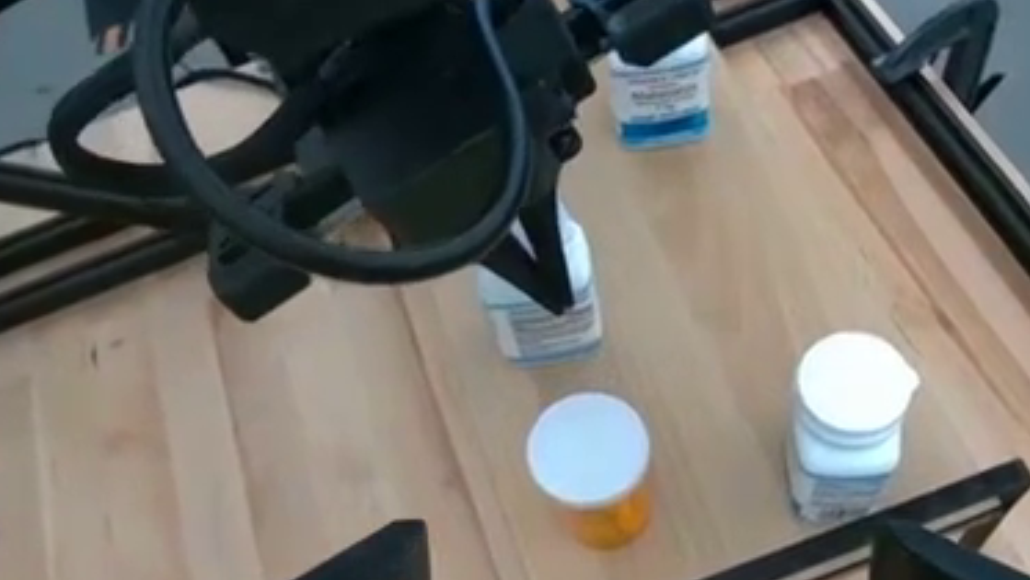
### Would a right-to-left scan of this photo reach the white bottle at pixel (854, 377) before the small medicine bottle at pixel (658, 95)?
yes

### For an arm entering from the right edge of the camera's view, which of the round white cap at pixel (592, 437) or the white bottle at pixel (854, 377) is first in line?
the white bottle

